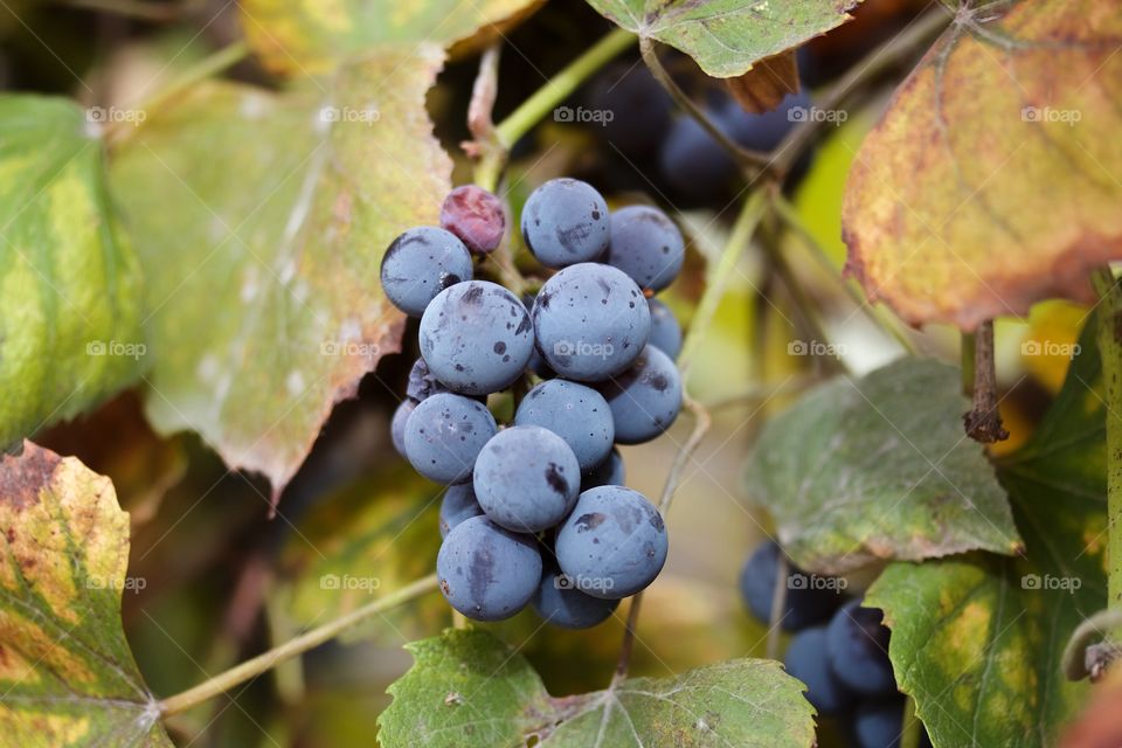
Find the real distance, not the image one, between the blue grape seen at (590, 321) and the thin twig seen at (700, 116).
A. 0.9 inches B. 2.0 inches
B.
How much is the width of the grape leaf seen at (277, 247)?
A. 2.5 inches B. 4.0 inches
A.
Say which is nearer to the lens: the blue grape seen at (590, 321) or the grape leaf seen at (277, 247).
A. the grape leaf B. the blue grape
B.
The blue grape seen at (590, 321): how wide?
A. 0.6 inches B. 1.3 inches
A.
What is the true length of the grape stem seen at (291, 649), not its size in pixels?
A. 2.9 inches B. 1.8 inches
B.
